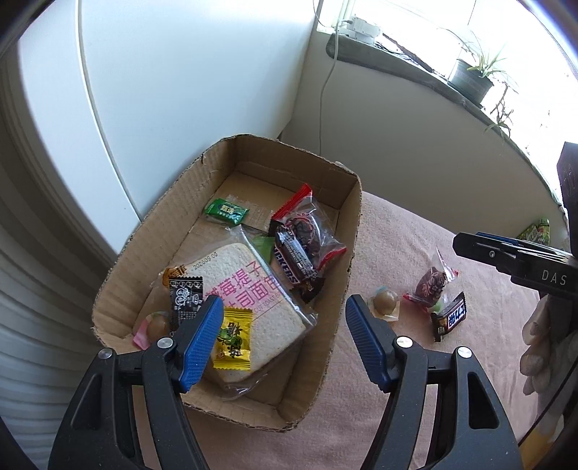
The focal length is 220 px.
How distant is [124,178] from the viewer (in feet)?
0.428

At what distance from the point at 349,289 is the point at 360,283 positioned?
16mm

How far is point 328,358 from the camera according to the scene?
5.11 inches

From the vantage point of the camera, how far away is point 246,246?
181mm

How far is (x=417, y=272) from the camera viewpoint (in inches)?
9.98

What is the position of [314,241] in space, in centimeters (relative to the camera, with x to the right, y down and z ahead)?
(2.8, 0.2, 20.6)

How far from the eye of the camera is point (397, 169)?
0.646 m

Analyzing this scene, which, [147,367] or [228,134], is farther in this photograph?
[228,134]

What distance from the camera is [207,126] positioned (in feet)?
0.728

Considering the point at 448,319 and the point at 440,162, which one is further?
the point at 440,162

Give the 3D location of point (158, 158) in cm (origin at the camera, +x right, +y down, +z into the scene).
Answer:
(-11.2, -7.2, 16.3)

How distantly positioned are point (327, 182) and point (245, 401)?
247 mm

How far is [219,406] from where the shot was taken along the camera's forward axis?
0.112m

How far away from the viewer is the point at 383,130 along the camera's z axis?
56.1cm

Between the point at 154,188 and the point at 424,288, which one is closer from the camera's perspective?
the point at 154,188

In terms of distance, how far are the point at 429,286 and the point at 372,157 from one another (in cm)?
55.6

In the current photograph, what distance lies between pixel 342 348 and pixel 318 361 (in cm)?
6.5

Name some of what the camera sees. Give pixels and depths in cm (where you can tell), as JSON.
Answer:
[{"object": "cardboard box", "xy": [172, 217], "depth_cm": 19.4}, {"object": "green sachet", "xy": [226, 212], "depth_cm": 23.7}, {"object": "red-edged clear packet", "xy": [310, 223]}, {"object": "round jelly cup", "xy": [156, 326], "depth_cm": 15.5}, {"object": "potted plant", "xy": [473, 77]}, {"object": "yellow candy", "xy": [232, 337], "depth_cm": 13.8}]
